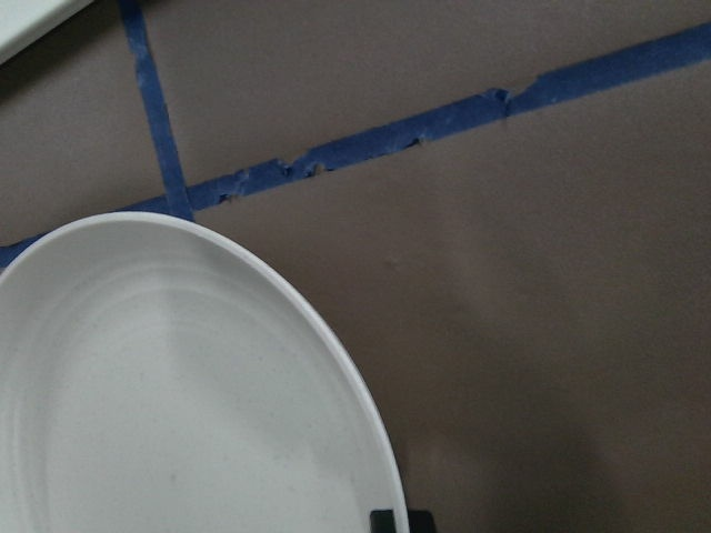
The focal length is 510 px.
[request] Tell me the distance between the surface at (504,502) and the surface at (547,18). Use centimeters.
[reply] About 15.6 cm
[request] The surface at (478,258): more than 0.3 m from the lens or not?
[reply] No
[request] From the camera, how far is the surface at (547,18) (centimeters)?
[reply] About 15.4 cm
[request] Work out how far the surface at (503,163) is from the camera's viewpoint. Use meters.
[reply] About 0.163 m
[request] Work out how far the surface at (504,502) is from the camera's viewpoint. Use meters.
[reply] About 0.173 m
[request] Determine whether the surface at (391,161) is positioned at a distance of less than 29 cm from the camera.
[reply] Yes
